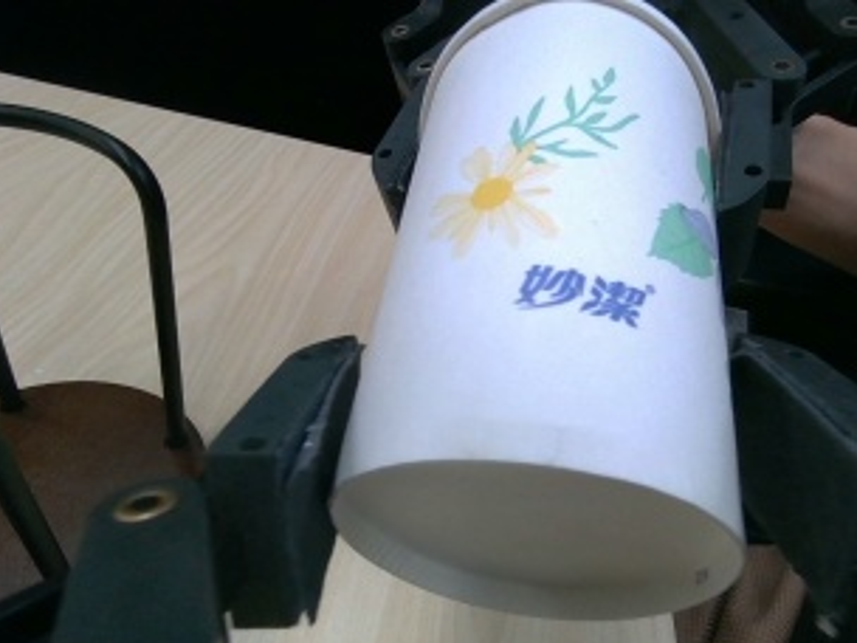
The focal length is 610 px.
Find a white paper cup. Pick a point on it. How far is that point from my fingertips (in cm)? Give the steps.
Where the fingertips would meet: at (537, 379), depth ≈ 11.4 cm
White paper cup: at (537, 480), depth ≈ 6.8 cm
Ahead = object depth - fingertip depth = 6.8 - 11.4 = -4.6 cm
Right of the fingertips ≈ -0.4 cm
Down from the fingertips ≈ 0.8 cm
Total distance = sqrt(ahead^2 + right^2 + down^2) = sqrt((-4.6)^2 + (-0.4)^2 + 0.8^2) = 4.7 cm
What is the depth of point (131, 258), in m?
0.336
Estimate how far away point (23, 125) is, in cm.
17.3
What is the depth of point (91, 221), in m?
0.355
